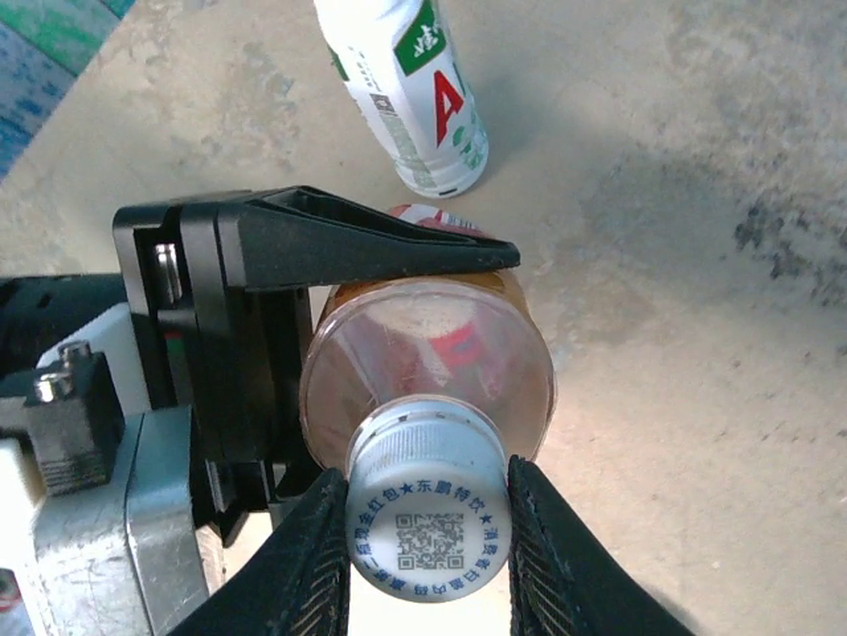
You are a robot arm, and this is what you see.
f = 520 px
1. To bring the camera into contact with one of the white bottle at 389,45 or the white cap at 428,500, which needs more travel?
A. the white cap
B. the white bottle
B.
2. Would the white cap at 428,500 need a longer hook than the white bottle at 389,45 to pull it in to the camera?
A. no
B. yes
A.
